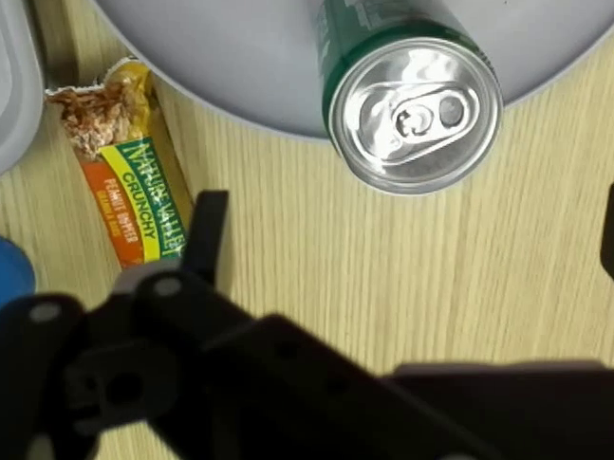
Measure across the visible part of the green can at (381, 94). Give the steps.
True size: about 5.2 cm
Edges: (329, 133), (465, 32)
Size in the image = sqrt((465 - 329)^2 + (133 - 32)^2) = 169 px
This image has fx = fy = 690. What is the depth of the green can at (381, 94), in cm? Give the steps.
Distance = focal length * true size / size in the image = 690 * 5.2 / 169 = 21.2 cm
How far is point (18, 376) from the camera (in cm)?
9.1
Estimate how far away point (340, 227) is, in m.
0.358
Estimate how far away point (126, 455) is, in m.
0.429
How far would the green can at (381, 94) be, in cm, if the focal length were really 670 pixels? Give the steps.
Distance = focal length * true size / size in the image = 670 * 5.2 / 169 = 20.6 cm
